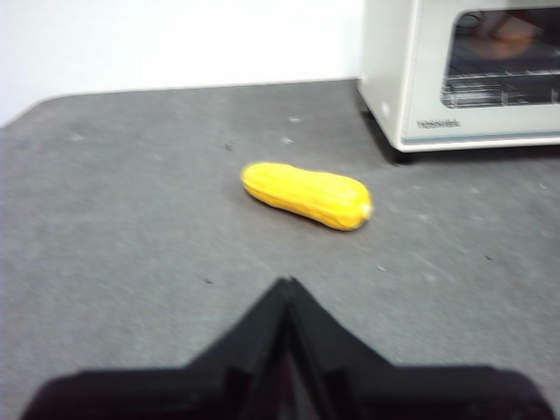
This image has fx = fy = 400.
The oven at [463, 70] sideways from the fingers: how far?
right: 16.5 cm
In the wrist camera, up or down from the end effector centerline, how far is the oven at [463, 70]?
up: 6.3 cm
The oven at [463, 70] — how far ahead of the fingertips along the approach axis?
29.4 cm
